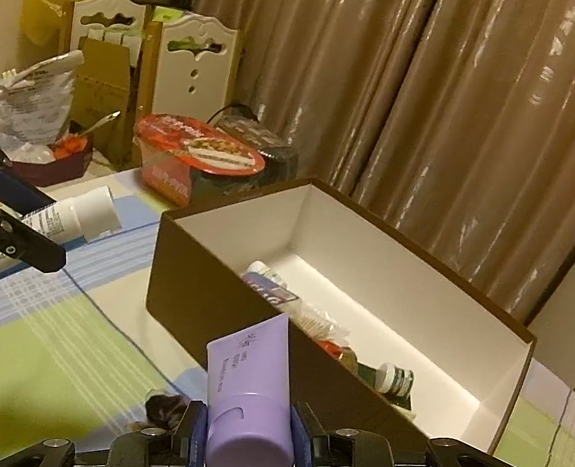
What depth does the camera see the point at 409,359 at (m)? 0.510 meters
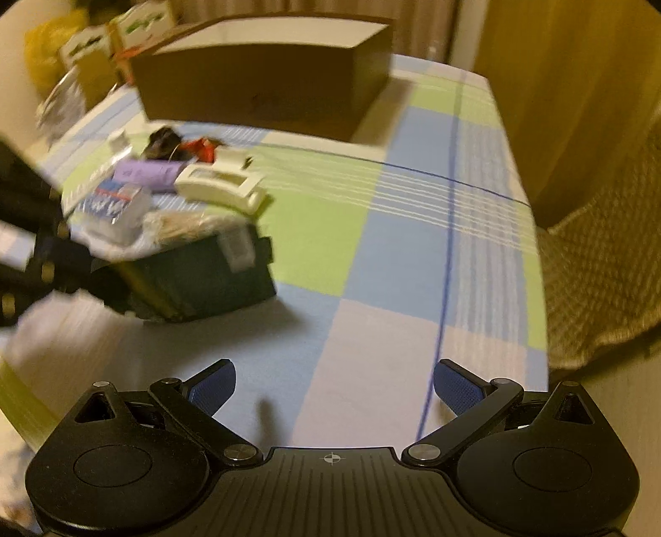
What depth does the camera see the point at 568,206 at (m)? 0.732 meters
